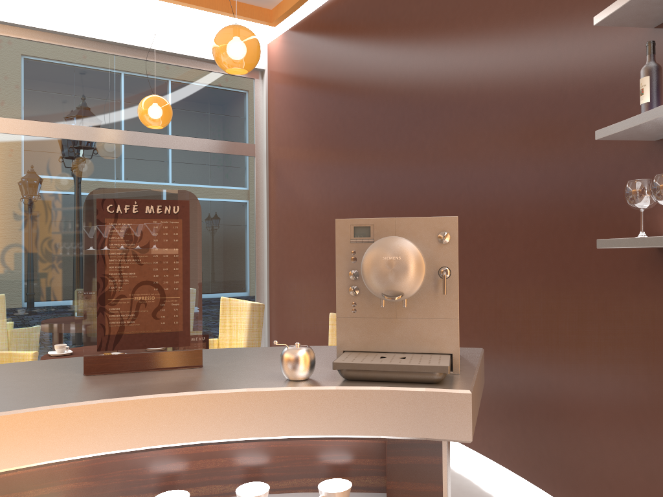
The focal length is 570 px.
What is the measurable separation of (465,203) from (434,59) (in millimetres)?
1107

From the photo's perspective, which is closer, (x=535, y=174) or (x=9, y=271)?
(x=535, y=174)

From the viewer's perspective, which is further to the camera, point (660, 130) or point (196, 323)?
point (660, 130)

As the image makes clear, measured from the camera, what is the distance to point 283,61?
6304 millimetres

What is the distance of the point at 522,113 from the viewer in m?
3.20

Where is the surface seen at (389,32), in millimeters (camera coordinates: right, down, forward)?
(466, -1742, 4617)

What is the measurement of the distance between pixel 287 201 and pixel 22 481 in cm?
519

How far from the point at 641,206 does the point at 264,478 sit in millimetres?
1691

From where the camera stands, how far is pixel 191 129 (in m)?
6.22

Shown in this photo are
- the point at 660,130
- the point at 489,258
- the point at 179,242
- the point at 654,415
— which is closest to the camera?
the point at 179,242

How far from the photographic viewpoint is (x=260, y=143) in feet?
21.8

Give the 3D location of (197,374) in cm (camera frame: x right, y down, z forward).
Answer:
(-29, 28, 126)

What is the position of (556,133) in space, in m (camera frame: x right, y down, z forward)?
(1.14, -0.58, 2.92)

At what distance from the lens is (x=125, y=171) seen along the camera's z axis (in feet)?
19.2

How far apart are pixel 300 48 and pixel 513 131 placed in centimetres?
335

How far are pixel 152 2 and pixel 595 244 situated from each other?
4.91 m

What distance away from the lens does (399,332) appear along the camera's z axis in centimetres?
126

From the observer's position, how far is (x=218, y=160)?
251 inches

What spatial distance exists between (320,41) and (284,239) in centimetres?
208

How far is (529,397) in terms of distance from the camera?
315 cm

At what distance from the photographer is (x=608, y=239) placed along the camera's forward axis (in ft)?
7.06

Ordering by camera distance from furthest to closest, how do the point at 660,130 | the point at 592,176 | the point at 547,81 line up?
1. the point at 547,81
2. the point at 592,176
3. the point at 660,130

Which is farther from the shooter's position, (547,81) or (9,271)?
(9,271)
